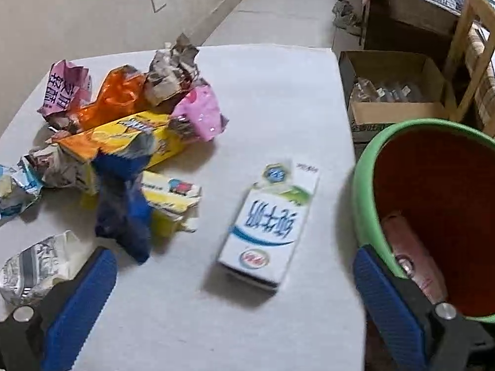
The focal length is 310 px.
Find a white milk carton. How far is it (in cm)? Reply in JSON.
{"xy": [257, 250], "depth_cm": 22.4}
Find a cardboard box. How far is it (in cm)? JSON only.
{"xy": [384, 67], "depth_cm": 78.9}
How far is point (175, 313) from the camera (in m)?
0.232
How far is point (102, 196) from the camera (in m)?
0.213
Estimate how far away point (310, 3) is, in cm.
154.4
